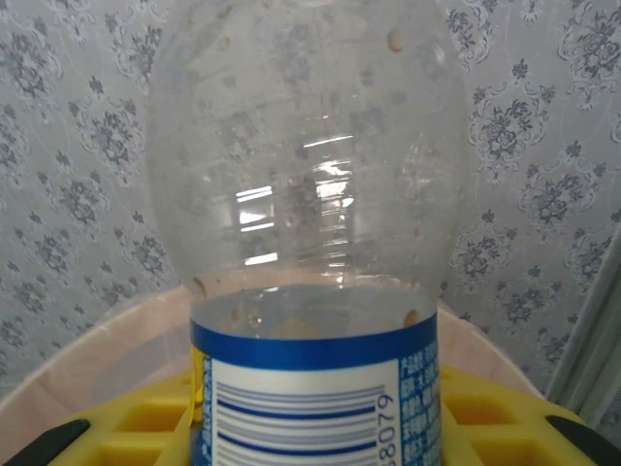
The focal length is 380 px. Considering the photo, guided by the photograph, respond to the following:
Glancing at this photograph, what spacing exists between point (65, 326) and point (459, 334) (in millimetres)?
490

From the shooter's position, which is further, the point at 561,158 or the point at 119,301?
the point at 119,301

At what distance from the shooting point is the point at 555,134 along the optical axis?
0.313 m

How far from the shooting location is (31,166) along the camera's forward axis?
369mm

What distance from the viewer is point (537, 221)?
1.166 feet

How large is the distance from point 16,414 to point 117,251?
0.826ft

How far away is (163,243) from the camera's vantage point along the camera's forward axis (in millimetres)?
401

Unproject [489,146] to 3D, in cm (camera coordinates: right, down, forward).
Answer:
(15.2, -7.5, 32.3)

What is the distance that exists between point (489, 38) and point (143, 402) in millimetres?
322

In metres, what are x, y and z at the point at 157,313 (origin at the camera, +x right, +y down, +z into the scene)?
(-0.099, 0.051, 0.242)

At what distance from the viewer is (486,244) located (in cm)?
37.2

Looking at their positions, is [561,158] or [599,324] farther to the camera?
[599,324]

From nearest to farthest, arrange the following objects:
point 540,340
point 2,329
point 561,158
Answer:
point 561,158 → point 540,340 → point 2,329

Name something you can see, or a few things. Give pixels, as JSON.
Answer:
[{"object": "blue-labelled bottle", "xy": [310, 242]}]

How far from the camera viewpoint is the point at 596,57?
282 mm

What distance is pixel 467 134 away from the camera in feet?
1.046

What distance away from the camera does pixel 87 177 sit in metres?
0.370

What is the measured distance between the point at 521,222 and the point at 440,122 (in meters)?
0.134
